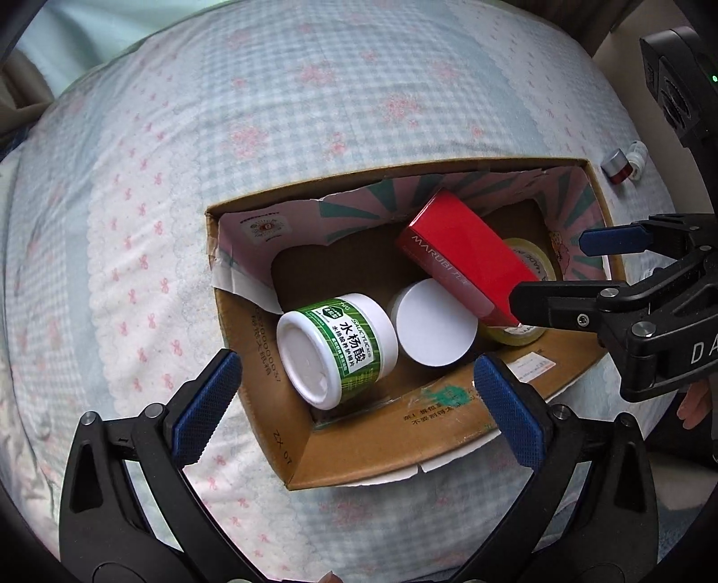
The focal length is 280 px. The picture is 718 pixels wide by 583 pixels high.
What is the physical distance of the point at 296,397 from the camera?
0.194 metres

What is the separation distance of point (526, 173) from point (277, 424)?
249 millimetres

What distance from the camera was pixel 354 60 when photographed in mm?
270

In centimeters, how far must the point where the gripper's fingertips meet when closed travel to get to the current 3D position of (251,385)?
6.6

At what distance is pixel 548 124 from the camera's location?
290 millimetres

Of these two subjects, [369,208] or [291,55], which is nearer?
[369,208]

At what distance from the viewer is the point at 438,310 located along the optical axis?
202 millimetres

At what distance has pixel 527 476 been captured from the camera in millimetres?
223

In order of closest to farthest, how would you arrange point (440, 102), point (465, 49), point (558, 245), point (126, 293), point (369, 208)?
point (369, 208), point (126, 293), point (558, 245), point (440, 102), point (465, 49)

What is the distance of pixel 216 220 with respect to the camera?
0.140m

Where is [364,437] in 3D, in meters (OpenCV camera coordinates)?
(0.004, 0.113, 0.168)

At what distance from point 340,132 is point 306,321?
199 millimetres

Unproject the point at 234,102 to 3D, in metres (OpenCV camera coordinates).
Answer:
(-0.143, -0.199, 0.250)

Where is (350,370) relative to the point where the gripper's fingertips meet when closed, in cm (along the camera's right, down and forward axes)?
(-0.5, 2.0, 2.2)

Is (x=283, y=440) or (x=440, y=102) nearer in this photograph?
(x=283, y=440)

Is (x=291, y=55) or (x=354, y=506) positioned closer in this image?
(x=354, y=506)

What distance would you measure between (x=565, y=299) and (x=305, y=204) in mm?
142

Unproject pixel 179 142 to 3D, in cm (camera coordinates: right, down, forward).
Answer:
(-20.4, -15.1, 23.8)

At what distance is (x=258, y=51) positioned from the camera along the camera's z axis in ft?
0.858

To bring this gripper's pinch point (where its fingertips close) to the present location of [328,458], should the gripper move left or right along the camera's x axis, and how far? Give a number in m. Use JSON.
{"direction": "left", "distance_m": 0.020}

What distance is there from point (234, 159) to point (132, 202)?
134 mm

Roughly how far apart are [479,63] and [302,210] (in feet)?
1.216

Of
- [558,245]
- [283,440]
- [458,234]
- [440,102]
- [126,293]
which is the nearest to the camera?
[283,440]

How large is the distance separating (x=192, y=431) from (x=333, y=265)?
0.586ft

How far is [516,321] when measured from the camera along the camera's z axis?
163 mm

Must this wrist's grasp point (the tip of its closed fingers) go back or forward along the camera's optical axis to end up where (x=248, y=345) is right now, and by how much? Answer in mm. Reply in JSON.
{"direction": "forward", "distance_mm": 21}

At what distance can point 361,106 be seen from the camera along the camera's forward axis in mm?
261
